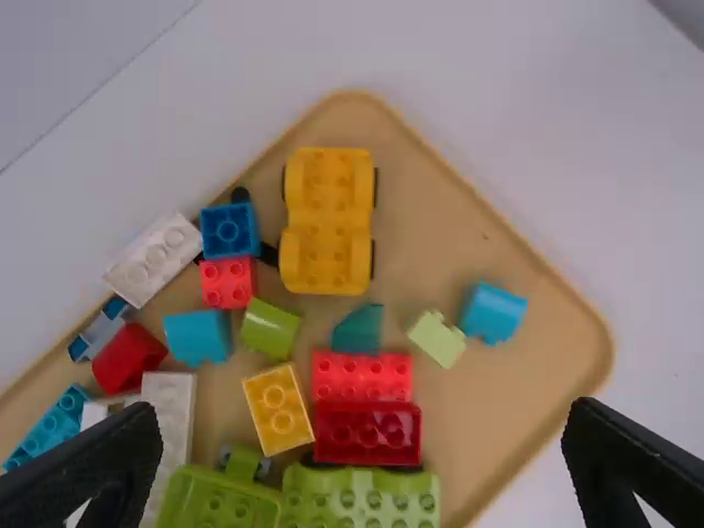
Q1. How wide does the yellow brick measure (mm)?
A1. 33 millimetres.

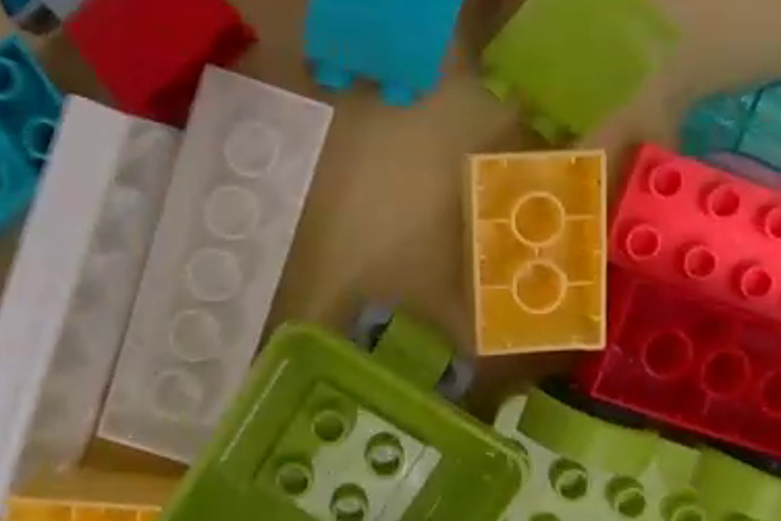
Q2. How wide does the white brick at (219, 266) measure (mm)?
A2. 33 millimetres.

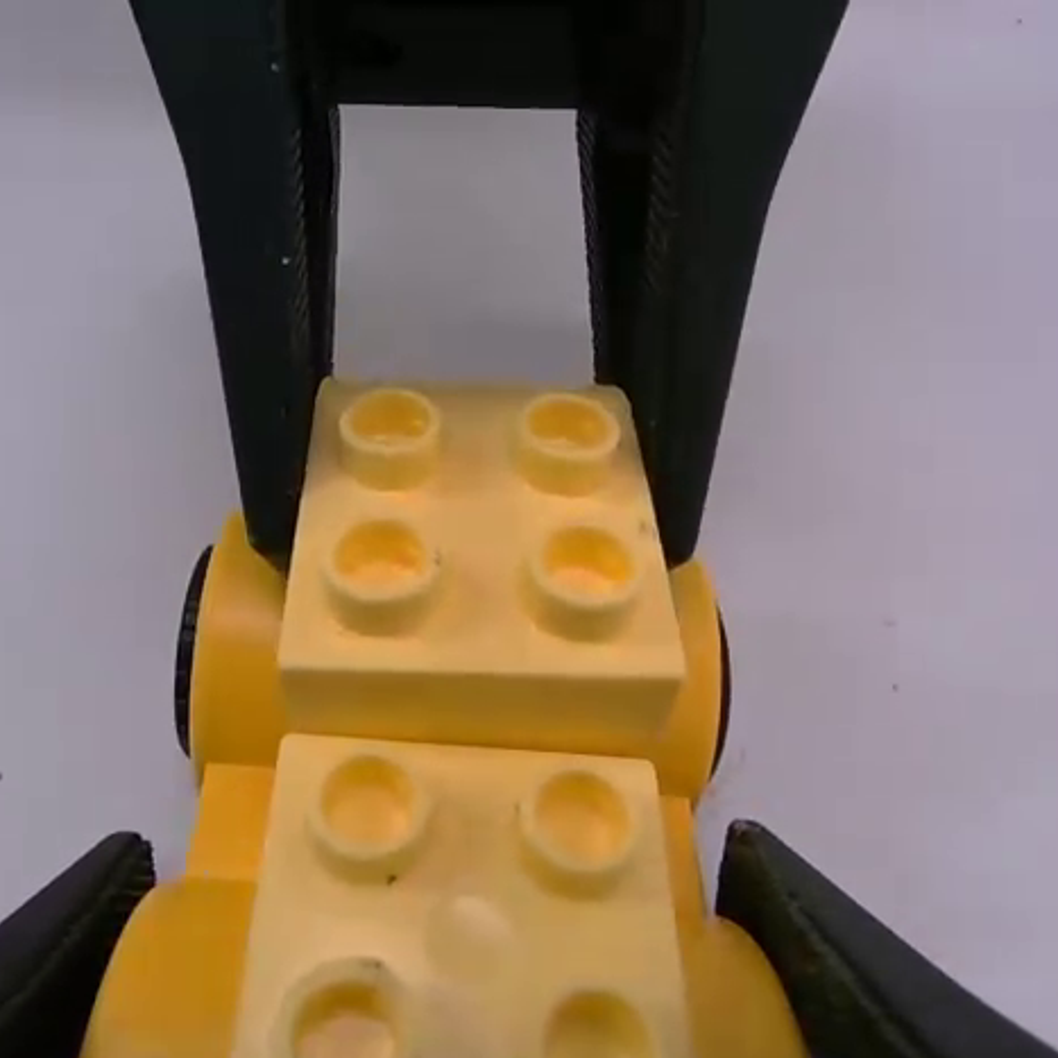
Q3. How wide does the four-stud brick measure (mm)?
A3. 33 millimetres.

